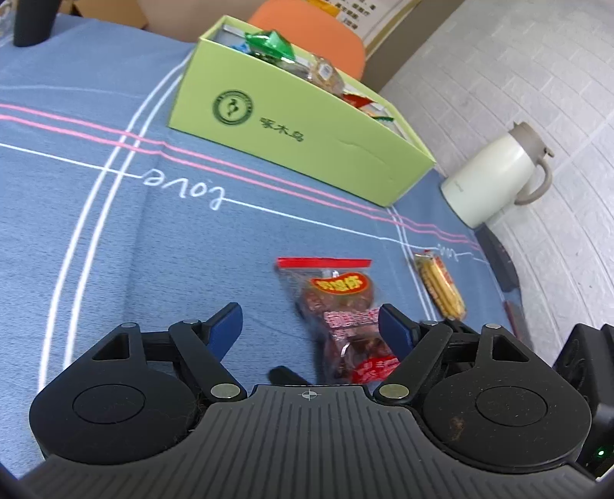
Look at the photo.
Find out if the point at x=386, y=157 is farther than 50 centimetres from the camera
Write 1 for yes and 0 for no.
0
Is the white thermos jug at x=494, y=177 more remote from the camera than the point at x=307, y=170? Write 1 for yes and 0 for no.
1
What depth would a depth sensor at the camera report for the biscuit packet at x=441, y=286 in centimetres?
~29 centimetres
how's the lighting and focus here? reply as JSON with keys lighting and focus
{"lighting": "bright enough to see everything clearly", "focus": "mostly sharp"}
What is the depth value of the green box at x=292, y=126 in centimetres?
~25 centimetres
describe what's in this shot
A black gripper is over a blue striped cloth with a red-trimmed snack packet between its fingers, with a smaller yellow packet, a green box of wrapped items and a white jug further back.
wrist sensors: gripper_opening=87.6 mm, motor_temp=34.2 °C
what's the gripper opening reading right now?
The gripper opening reads 87.6 mm.
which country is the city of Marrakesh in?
Marrakesh is in Morocco.
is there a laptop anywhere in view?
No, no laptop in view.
